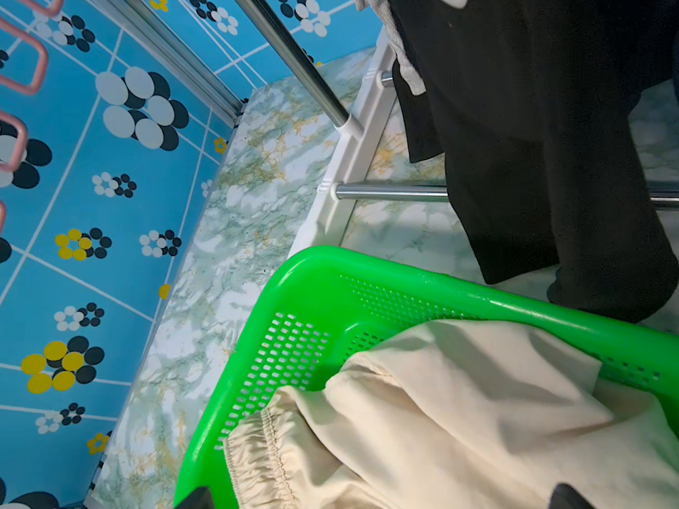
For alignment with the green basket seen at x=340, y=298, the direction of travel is left.
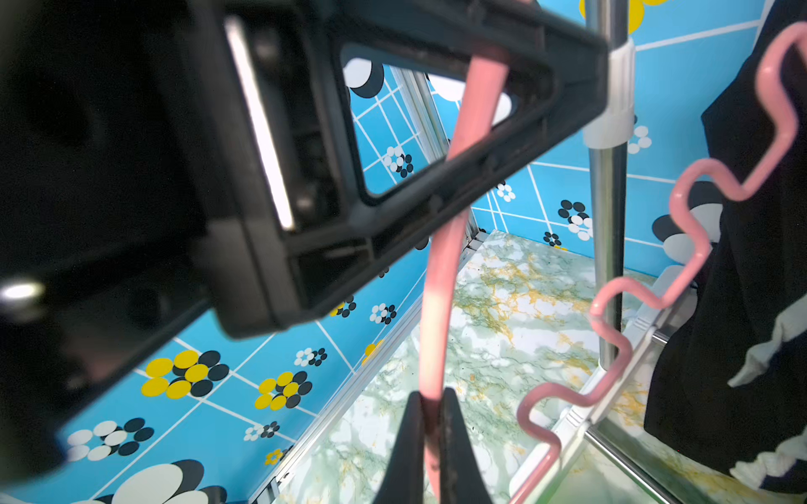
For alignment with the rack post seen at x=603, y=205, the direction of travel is right.
